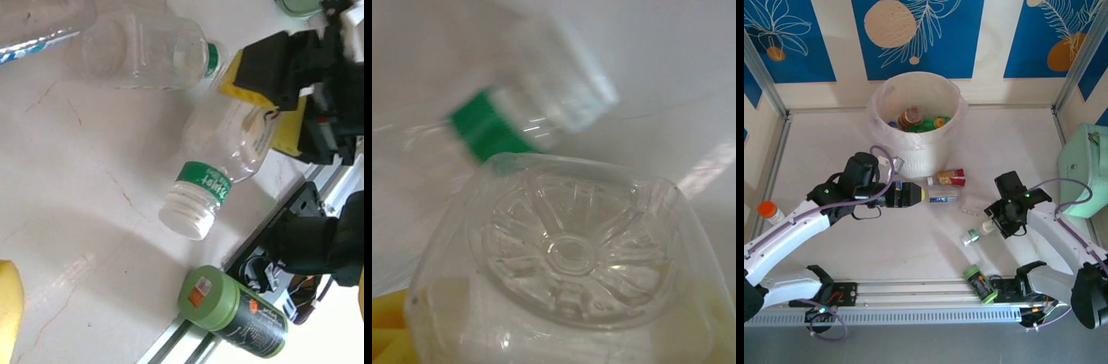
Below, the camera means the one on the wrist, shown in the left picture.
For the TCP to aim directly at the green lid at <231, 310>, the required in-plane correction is 3.7 centimetres to the right and 22.1 centimetres down.
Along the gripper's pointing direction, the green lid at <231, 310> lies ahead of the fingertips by 18.1 centimetres.
